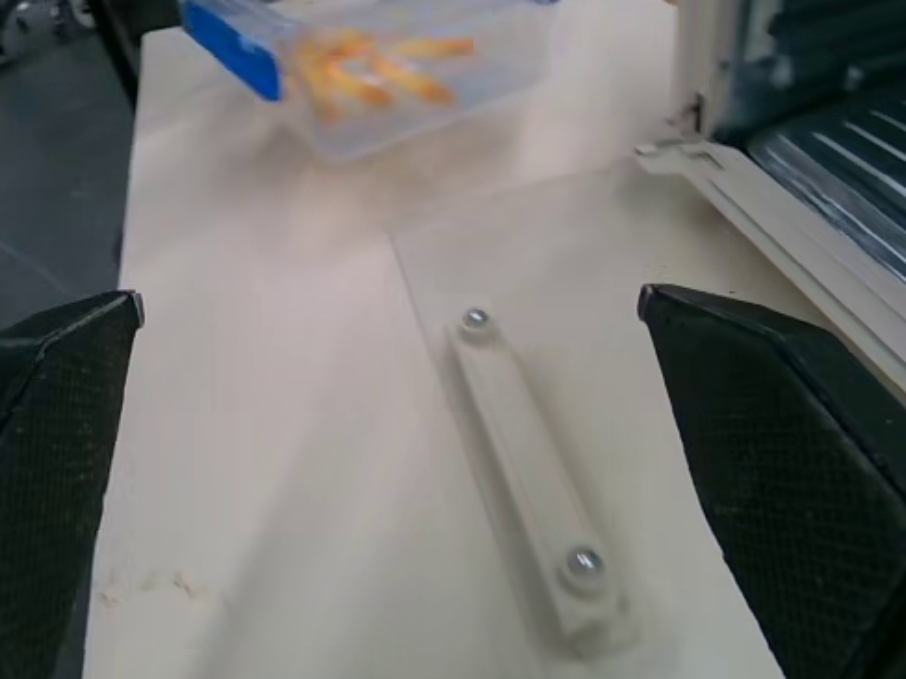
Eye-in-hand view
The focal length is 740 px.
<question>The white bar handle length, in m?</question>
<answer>0.123 metres</answer>
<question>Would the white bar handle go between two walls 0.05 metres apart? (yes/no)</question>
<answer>yes</answer>
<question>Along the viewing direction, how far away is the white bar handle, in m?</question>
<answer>0.234 metres</answer>
